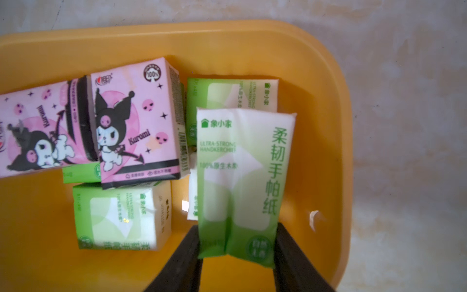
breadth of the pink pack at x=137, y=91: 58mm.
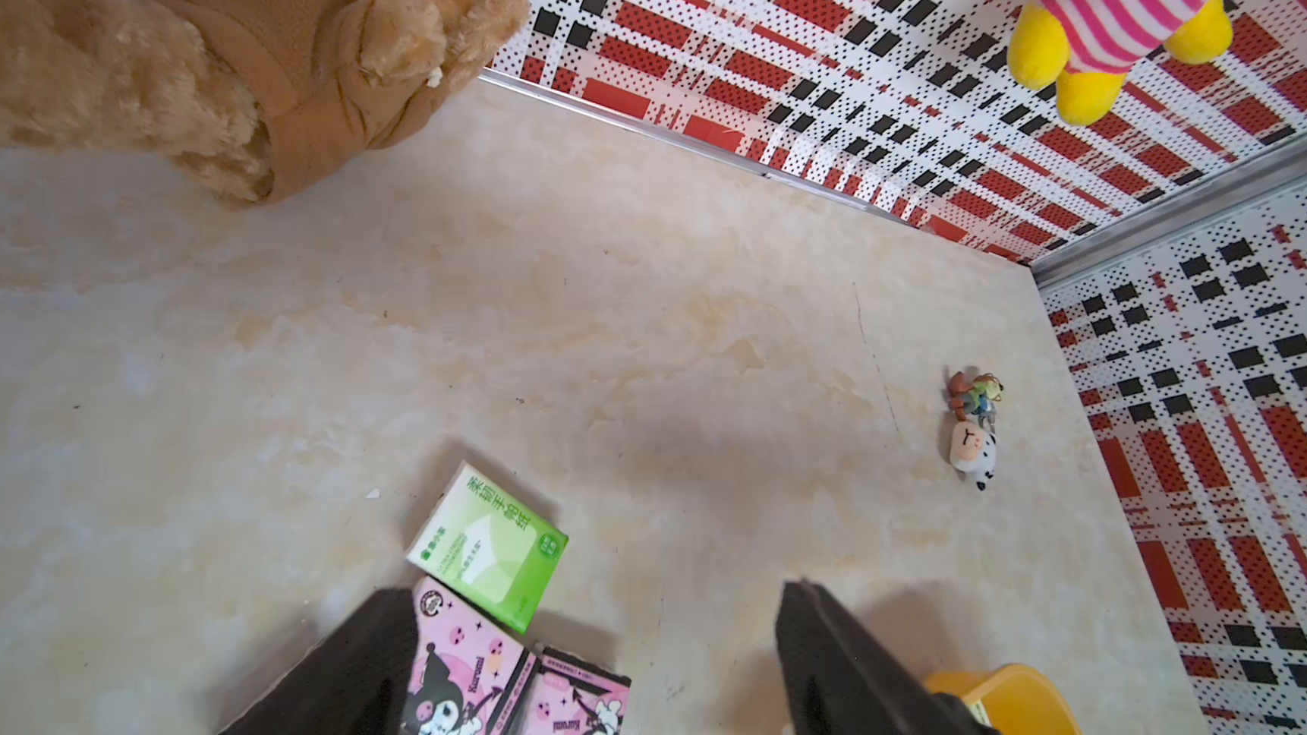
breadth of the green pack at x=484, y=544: 72mm.
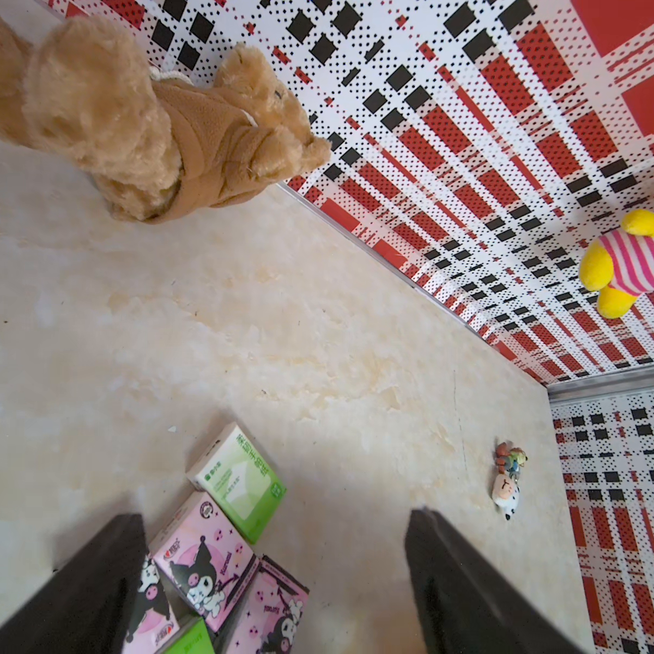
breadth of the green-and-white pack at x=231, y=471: 51mm.
